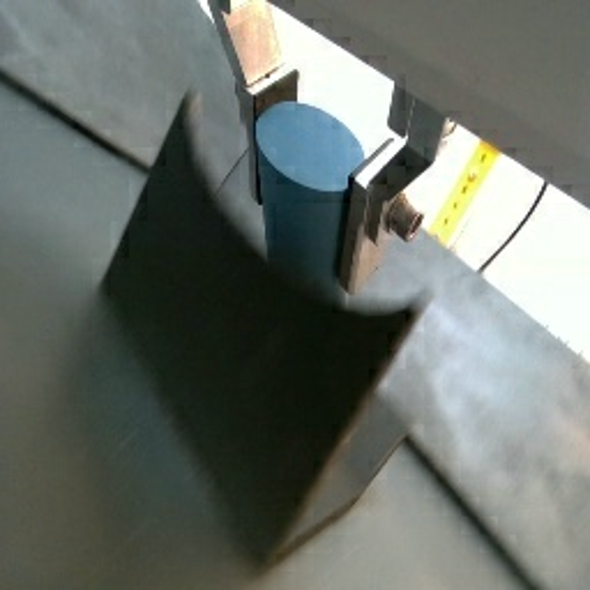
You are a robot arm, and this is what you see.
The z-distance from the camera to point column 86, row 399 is 10.8 centimetres.
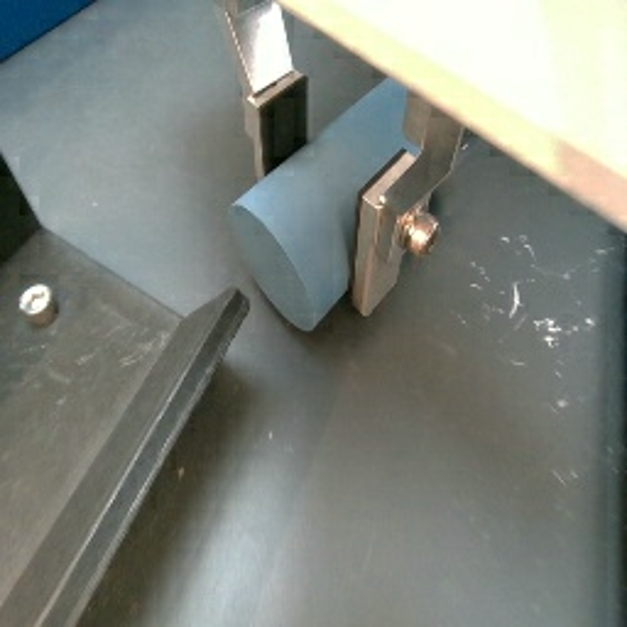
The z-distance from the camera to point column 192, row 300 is 14.8 centimetres.
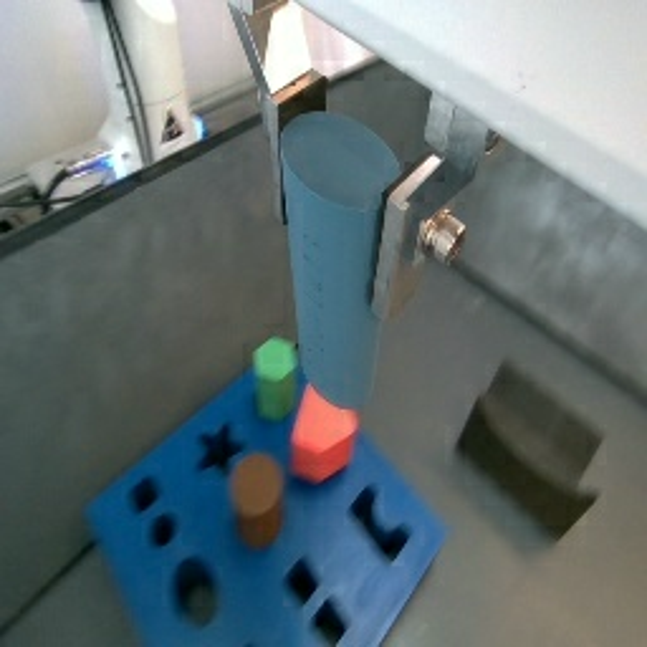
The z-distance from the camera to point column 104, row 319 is 38.7 centimetres.
